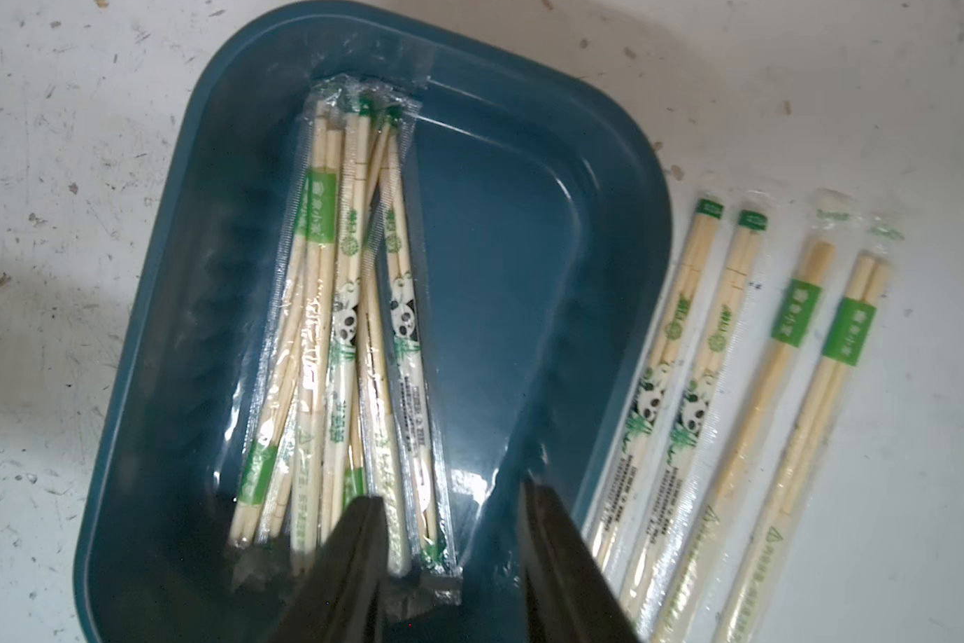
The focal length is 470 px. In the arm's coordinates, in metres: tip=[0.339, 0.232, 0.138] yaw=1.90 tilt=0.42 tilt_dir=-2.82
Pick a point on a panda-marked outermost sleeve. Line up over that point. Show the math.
Panda-marked outermost sleeve: at (404, 320)
Spot straight below the gripper: (445, 359)
Error right in the picture: about -0.018 m
Error up in the picture: about 0.018 m
Picture right, in the arm's axes = (cos(yaw), sin(yaw)) = (cos(1.90), sin(1.90)) = (-0.323, 0.946)
Picture up, in the arm's axes = (-sin(yaw), cos(yaw)) = (-0.946, -0.323)
Move = error right * picture right + error up * picture up = -0.018 * (-0.323, 0.946) + 0.018 * (-0.946, -0.323) = (-0.011, -0.023) m
New position = tip + move = (0.339, 0.232) + (-0.011, -0.023) = (0.328, 0.209) m
Length of the move = sqrt((-0.011)^2 + (-0.023)^2) = 0.025 m
Lined up already (within 0.02 m)? 0.025 >= 0.02, so no
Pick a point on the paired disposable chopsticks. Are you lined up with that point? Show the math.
Paired disposable chopsticks: at (338, 316)
Spot straight below the gripper: (445, 359)
Error right in the picture: about -0.048 m
Error up in the picture: about 0.021 m
Picture right, in the arm's axes = (cos(yaw), sin(yaw)) = (cos(1.90), sin(1.90)) = (-0.323, 0.946)
Picture up, in the arm's axes = (-sin(yaw), cos(yaw)) = (-0.946, -0.323)
Move = error right * picture right + error up * picture up = -0.048 * (-0.323, 0.946) + 0.021 * (-0.946, -0.323) = (-0.004, -0.052) m
New position = tip + move = (0.339, 0.232) + (-0.004, -0.052) = (0.335, 0.180) m
Length of the move = sqrt((-0.004)^2 + (-0.052)^2) = 0.052 m
Lined up (within 0.02 m)? 0.052 >= 0.02, so no
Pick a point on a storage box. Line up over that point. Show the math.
Storage box: at (490, 281)
Spot straight below the gripper: (445, 359)
Error right in the picture: about 0.021 m
Error up in the picture: about 0.035 m
Picture right, in the arm's axes = (cos(yaw), sin(yaw)) = (cos(1.90), sin(1.90)) = (-0.323, 0.946)
Picture up, in the arm's axes = (-sin(yaw), cos(yaw)) = (-0.946, -0.323)
Move = error right * picture right + error up * picture up = 0.021 * (-0.323, 0.946) + 0.035 * (-0.946, -0.323) = (-0.040, 0.009) m
New position = tip + move = (0.339, 0.232) + (-0.040, 0.009) = (0.299, 0.241) m
Length of the move = sqrt((-0.040)^2 + 0.009^2) = 0.041 m
Lined up already (within 0.02 m)? 0.041 >= 0.02, so no
